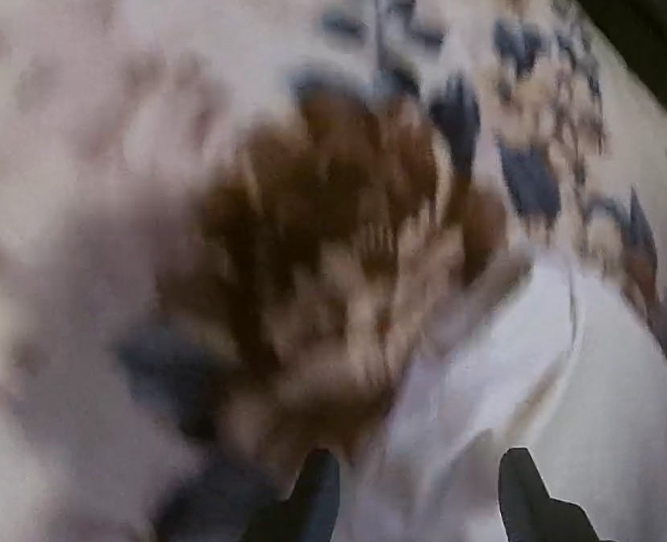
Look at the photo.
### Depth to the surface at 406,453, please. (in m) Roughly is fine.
0.17 meters

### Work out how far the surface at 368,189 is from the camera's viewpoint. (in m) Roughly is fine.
0.19 meters

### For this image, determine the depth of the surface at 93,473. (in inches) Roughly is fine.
5 inches

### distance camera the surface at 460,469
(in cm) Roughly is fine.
17 centimeters

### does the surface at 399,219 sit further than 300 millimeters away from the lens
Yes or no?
no

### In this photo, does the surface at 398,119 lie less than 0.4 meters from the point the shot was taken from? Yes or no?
yes

